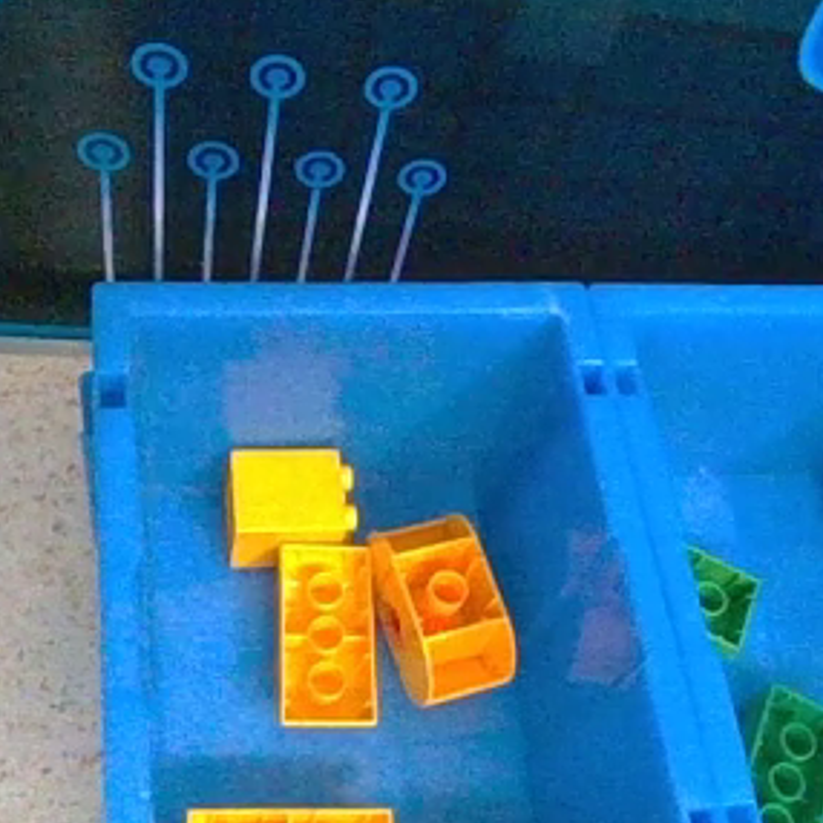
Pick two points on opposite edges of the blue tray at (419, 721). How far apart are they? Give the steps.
True size ≈ 15.0 cm
Edge pixels: (108, 735), (695, 709)
Size in pixels = √((695 − 108)² + (735 − 709)²) = 588 px
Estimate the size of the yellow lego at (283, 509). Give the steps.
True size ≈ 4.4 cm
Edge pixels: (228, 509), (355, 509)
Size in pixels = 355 − 228 = 127 px
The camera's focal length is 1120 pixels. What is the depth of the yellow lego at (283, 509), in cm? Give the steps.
Depth = focal length × true size ÷ size in pixels = 1120 × 4.4 ÷ 127 = 38.8 cm
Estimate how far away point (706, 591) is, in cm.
42.0
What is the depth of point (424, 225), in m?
0.425
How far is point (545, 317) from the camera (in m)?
0.352
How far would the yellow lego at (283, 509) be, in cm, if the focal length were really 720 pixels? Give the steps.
Depth = focal length × true size ÷ size in pixels = 720 × 4.4 ÷ 127 = 24.9 cm
